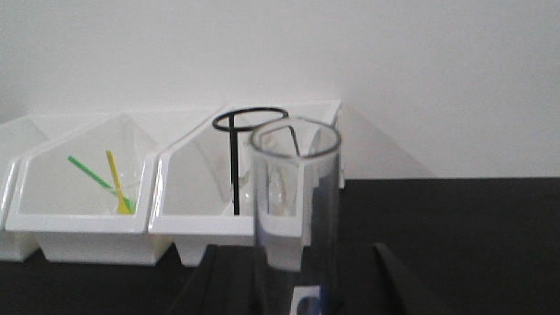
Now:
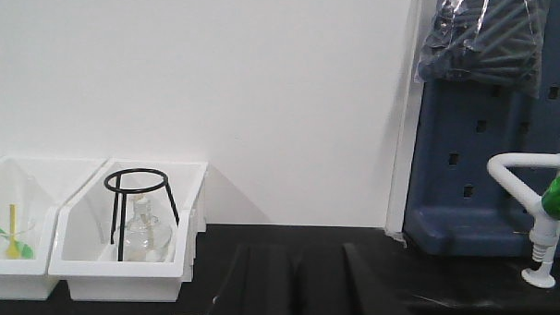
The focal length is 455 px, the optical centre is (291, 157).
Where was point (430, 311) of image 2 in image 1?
out of view
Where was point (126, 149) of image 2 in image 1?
[243, 91]
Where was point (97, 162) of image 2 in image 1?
[212, 109]
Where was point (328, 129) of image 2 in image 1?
[513, 33]
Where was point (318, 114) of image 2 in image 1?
[495, 10]
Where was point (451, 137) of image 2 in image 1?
out of view
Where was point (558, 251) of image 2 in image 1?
out of view
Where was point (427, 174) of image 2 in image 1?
out of view
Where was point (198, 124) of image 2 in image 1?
[326, 48]
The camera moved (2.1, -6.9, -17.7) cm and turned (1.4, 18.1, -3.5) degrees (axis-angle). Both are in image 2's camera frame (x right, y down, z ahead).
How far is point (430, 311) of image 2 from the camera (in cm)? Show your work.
Same point in image 1: out of view, so can't triangulate
Estimated depth ≈ 60.5 cm
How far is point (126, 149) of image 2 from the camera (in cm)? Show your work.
Same point in image 1: (243, 91)
Lens distortion: small
With the camera's turn undone = (243, 91) rotated by (-1.4, -18.1, 3.5) degrees = (92, 89)
Disparity in y = 89 - 149 = -60 px
Pixels from centre = 89 - 157 = -68 px
Depth = (focal length * move down - pixels from centre * move ahead) / disparity = (455 * (-6.9) - (-68) * (-17.7)) / (-60) = (-3139.5 - 1203.6) / (-60) = -4343.1 / (-60) = 72.4 cm
